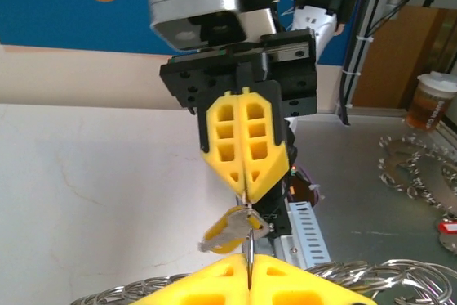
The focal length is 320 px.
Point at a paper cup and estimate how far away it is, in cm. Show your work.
Position in the image: (429, 100)
Endpoints: (425, 129), (442, 74)
Size in the image = sqrt((442 - 425)^2 + (129 - 74)^2) = 58 px
True size ≈ 14.0 cm
Distance = focal length * true size / size in the image = 320 * 14.0 / 58 = 77.2 cm
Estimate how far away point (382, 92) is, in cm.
103.4
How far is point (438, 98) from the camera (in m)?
0.759
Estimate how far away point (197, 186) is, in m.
0.574
